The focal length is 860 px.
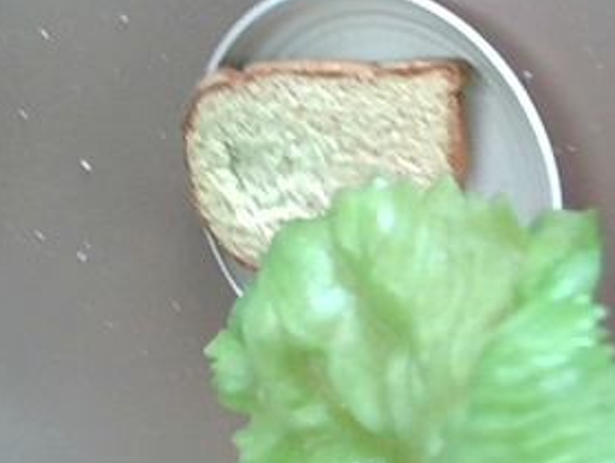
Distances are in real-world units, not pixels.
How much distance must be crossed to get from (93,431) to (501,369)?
543 millimetres

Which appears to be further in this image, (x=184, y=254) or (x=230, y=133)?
(x=184, y=254)

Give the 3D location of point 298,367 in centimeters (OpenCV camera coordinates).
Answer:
(-0.1, 2.5, 15.6)

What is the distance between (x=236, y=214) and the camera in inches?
17.40

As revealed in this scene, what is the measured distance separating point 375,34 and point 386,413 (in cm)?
28.1

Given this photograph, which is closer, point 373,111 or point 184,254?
point 373,111

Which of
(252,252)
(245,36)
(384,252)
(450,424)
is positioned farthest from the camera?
(252,252)

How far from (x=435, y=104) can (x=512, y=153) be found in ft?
0.134

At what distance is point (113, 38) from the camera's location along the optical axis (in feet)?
1.636

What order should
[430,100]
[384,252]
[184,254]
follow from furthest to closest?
[184,254] > [430,100] > [384,252]

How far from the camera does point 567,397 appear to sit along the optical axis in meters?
0.127

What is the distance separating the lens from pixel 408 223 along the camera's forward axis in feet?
0.536

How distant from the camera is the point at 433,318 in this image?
14.7 centimetres

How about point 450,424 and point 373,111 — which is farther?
point 373,111

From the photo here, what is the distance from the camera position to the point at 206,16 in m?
0.459

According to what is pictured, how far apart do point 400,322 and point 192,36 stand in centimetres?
34.7

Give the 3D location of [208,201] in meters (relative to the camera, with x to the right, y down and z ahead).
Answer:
(-0.048, -0.014, 0.445)

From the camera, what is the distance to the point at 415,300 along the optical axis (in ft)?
0.492

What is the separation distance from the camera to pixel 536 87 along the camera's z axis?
0.370 m

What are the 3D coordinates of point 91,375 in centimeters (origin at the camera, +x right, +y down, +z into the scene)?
(-14.6, 10.1, 61.0)

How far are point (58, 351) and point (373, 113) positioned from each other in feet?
1.100

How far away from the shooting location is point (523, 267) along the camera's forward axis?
15.4 cm

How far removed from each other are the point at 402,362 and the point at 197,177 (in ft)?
1.013
